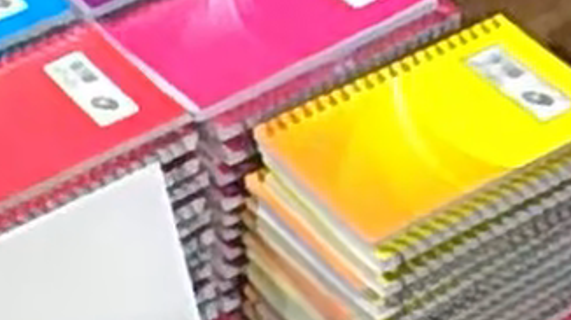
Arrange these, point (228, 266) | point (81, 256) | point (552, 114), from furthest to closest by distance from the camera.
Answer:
point (228, 266) → point (552, 114) → point (81, 256)

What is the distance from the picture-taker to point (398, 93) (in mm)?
566

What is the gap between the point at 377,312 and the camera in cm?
52.2

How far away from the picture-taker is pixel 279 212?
556 millimetres

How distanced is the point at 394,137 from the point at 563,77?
0.079 meters

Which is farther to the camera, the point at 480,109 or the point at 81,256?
the point at 480,109

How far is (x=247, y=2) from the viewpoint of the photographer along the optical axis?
2.069ft

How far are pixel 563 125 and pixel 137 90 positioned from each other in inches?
7.05

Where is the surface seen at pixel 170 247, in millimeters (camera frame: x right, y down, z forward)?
(-45, 34, 525)

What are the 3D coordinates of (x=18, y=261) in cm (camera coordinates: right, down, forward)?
(-9.9, 3.8, 49.2)

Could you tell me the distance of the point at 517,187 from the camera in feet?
1.758

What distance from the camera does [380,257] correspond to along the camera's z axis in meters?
0.511

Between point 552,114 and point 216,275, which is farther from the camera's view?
point 216,275

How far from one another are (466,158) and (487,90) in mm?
43

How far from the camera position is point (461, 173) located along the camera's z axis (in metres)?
0.532

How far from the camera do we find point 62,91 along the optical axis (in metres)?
0.578

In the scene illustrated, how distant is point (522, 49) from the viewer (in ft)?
1.931

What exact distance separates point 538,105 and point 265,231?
12.4 cm

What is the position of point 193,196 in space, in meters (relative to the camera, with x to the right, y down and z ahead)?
(-0.040, 0.016, 0.581)

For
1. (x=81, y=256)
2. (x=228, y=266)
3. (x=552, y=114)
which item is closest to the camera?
(x=81, y=256)

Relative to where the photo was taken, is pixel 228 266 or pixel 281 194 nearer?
pixel 281 194

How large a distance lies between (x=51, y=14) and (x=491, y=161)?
0.707 ft

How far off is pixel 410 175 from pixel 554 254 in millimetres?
88
